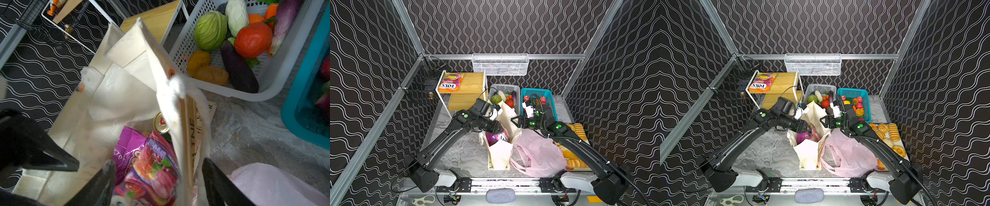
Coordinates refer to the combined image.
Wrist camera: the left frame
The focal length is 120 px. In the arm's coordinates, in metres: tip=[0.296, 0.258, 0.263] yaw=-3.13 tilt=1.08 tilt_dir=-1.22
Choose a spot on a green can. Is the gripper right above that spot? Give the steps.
Green can: at (161, 123)
Spot straight below the gripper: (212, 167)
Error right in the image ≈ -0.076 m
Error up in the image ≈ 0.086 m
Image right, in the arm's axes = (cos(yaw), sin(yaw)) = (cos(-3.13), sin(-3.13)) = (-1.000, -0.012)
Image up, in the arm's axes = (-sin(yaw), cos(yaw)) = (0.012, -1.000)
Move = error right × image right + error up × image up = -0.076 × (-1.000, -0.012) + 0.086 × (0.012, -1.000) = (0.077, -0.085) m
New position = tip + move = (0.296, 0.258) + (0.077, -0.085) = (0.373, 0.173) m
Length of the move = √(0.077² + (-0.085)²) = 0.115 m
Lined up (within 0.02 m)? 0.115 ≥ 0.02, so no
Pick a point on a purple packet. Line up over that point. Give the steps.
Purple packet: at (128, 148)
Spot straight below the gripper: (212, 167)
Error right in the image ≈ -0.146 m
Error up in the image ≈ 0.037 m
Image right, in the arm's axes = (cos(yaw), sin(yaw)) = (cos(-3.13), sin(-3.13)) = (-1.000, -0.012)
Image up, in the arm's axes = (-sin(yaw), cos(yaw)) = (0.012, -1.000)
Move = error right × image right + error up × image up = -0.146 × (-1.000, -0.012) + 0.037 × (0.012, -1.000) = (0.146, -0.035) m
New position = tip + move = (0.296, 0.258) + (0.146, -0.035) = (0.442, 0.223) m
Length of the move = √(0.146² + (-0.035)²) = 0.150 m
Lined up to begin with (within 0.02 m)? 0.150 ≥ 0.02, so no
